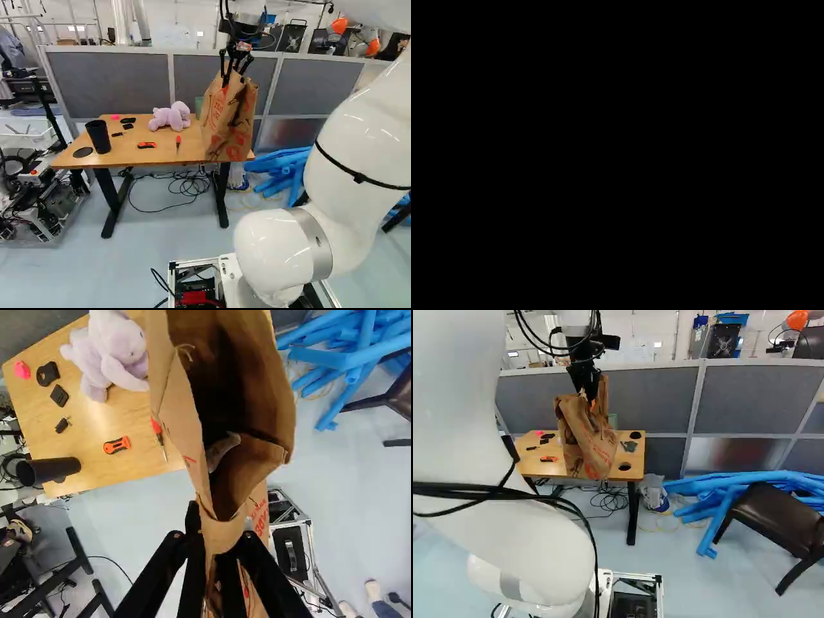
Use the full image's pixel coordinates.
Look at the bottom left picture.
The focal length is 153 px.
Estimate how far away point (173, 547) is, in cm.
11.3
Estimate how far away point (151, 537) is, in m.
1.504
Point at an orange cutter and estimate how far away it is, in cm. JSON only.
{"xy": [117, 445], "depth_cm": 57.5}
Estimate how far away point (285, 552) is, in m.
0.777
